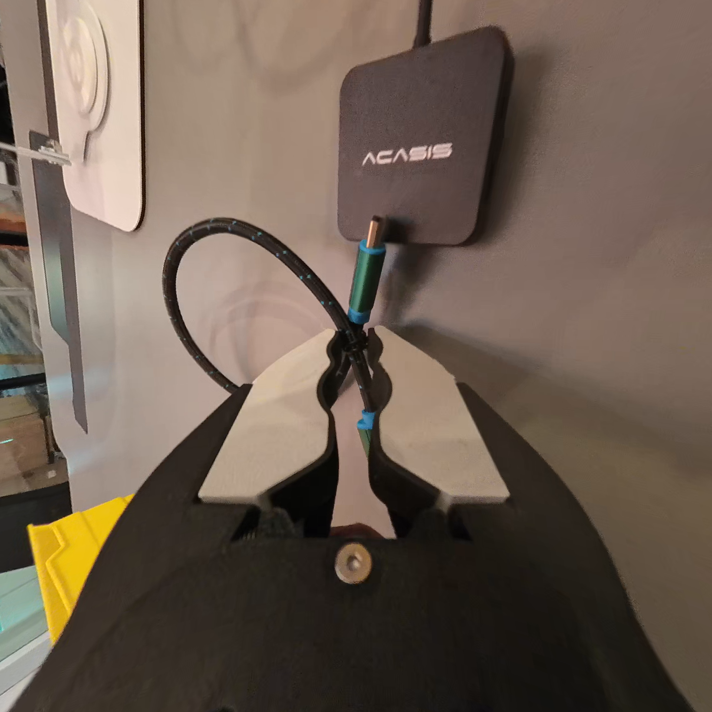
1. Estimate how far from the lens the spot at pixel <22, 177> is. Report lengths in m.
0.404 meters
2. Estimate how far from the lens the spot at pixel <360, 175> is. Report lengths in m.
0.122 meters
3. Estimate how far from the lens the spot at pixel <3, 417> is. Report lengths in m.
2.637 meters
